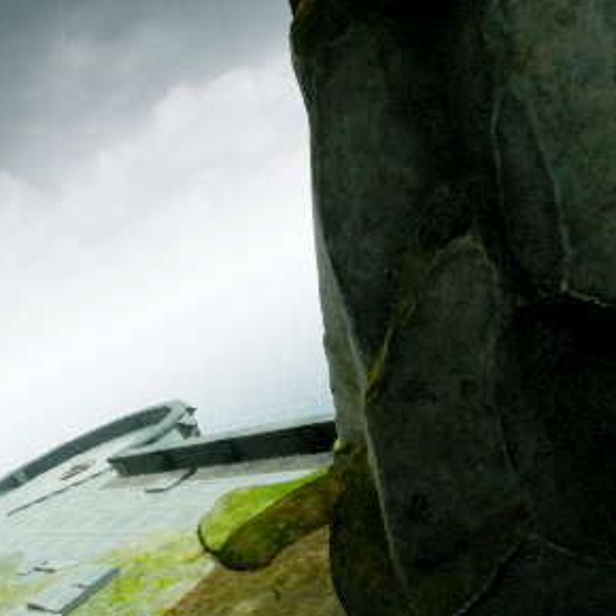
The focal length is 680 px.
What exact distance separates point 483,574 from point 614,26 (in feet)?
14.4

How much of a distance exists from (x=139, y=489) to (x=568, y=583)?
18533 millimetres

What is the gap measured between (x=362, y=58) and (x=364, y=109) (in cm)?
43

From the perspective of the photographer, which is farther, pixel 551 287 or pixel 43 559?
pixel 43 559

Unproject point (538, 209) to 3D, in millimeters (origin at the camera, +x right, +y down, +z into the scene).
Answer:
(1731, -708, 5952)

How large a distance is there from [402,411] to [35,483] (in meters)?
31.4

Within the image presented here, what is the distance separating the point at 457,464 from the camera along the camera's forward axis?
6.27 meters

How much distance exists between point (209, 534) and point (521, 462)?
8.57 metres

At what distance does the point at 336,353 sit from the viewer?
13.9 m

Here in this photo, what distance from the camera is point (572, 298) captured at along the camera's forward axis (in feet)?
19.7

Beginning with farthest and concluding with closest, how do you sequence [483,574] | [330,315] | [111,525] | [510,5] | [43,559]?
[111,525], [43,559], [330,315], [483,574], [510,5]

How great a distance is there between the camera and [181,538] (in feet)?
46.4

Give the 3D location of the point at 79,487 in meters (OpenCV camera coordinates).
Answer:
(-9.70, 7.66, 26.93)

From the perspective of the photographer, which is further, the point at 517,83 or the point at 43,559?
the point at 43,559

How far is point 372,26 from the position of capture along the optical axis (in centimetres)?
652

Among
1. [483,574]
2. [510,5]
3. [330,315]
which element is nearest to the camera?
[510,5]

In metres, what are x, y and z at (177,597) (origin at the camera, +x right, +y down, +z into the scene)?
(-2.29, 5.13, 11.18)

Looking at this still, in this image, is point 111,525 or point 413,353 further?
point 111,525

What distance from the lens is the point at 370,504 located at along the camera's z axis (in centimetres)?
811

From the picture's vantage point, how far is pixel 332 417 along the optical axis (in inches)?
705

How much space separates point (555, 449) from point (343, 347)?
7.41 meters

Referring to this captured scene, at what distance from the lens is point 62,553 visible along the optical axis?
716 inches

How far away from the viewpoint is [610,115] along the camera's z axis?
579 cm
